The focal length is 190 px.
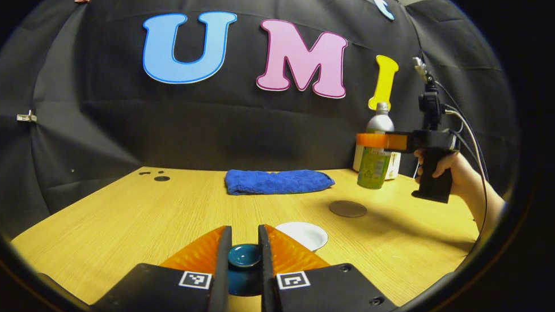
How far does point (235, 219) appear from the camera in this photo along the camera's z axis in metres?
0.350

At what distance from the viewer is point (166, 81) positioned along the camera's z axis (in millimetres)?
467

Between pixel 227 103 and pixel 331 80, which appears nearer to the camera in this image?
pixel 227 103

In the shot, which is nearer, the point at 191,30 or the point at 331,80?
the point at 191,30

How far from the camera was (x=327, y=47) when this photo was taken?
59.5 centimetres

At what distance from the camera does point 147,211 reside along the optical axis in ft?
0.959

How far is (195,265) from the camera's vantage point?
7.2 cm

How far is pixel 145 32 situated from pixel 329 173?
97.8 cm

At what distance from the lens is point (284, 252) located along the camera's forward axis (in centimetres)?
9.6

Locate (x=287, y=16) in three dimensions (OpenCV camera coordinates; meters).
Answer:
(0.073, -0.616, 0.509)

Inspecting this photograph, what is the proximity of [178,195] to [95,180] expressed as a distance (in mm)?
444

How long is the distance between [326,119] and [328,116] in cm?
1.8

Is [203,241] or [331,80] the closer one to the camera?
[203,241]

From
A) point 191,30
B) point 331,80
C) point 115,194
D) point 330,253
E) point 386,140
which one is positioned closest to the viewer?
point 330,253

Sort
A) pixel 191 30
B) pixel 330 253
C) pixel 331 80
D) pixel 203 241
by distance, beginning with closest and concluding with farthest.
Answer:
pixel 203 241 < pixel 330 253 < pixel 191 30 < pixel 331 80

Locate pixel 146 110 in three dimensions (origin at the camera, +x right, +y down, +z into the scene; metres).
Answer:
(-0.457, -0.177, 0.492)

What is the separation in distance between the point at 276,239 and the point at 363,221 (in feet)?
1.091

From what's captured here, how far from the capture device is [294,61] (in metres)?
0.584

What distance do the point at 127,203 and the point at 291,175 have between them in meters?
0.531

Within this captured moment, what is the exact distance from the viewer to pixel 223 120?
59.9cm

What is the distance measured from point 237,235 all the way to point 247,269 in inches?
8.67

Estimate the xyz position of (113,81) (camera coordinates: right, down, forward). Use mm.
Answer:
(-571, -294, 381)

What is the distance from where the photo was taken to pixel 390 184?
0.625 m
